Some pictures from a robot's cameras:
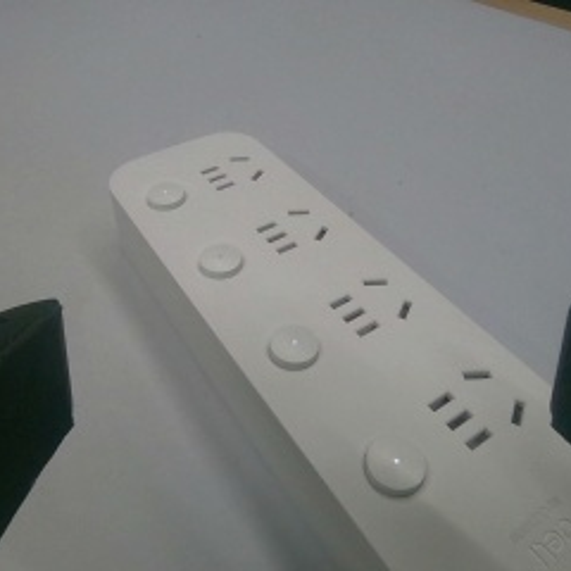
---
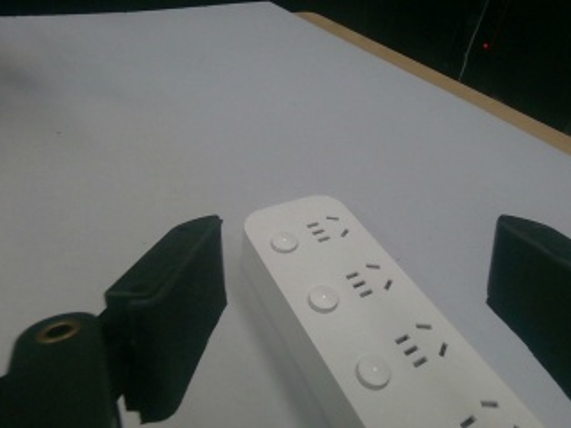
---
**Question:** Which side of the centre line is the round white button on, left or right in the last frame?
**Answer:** right

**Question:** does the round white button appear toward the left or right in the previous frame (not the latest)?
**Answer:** right

